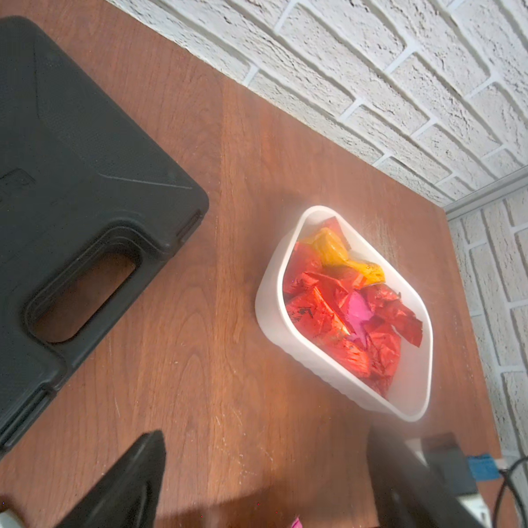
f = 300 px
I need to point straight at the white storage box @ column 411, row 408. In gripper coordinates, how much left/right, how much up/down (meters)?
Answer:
Go 0.17 meters right and 0.20 meters down.
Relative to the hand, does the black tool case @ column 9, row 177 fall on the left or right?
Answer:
Left!
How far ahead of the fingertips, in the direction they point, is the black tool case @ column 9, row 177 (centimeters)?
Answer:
The black tool case @ column 9, row 177 is 13 centimeters ahead.
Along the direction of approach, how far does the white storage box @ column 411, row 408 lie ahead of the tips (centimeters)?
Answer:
Something like 18 centimeters.
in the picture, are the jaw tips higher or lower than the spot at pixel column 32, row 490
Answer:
In the picture, the jaw tips appear higher than the spot at pixel column 32, row 490.
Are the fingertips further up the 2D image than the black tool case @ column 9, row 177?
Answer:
No.
